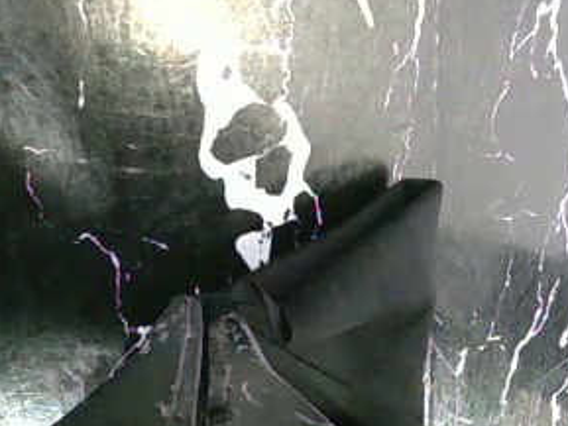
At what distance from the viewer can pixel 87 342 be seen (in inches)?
5.49

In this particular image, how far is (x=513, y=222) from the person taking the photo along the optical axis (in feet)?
0.710

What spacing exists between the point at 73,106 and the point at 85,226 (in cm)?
2.1

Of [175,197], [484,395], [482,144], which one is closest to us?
[175,197]

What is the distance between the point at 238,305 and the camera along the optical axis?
0.145 m

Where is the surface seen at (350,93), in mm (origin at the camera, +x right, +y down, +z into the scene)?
(14, -25, 161)

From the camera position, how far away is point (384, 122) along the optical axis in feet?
0.559

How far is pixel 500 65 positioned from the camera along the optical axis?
0.189 m

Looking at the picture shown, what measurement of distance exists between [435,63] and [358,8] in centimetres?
2.8

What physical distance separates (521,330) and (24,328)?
0.162m

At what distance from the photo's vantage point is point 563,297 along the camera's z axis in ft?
0.817

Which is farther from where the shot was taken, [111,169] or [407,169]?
[407,169]

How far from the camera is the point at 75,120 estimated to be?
12.4cm

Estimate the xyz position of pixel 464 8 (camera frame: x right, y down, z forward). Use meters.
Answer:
(0.040, -0.046, 0.175)

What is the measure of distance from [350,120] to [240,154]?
0.093ft

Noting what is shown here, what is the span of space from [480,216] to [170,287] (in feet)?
0.309

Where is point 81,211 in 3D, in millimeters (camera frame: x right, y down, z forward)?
(-35, 0, 130)

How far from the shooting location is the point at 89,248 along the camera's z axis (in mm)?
133

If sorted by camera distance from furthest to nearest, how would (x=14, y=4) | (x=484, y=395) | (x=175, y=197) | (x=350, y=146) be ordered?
(x=484, y=395) → (x=350, y=146) → (x=175, y=197) → (x=14, y=4)

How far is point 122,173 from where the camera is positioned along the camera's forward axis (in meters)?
0.133

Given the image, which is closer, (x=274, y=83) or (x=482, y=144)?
(x=274, y=83)

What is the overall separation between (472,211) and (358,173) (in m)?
0.046
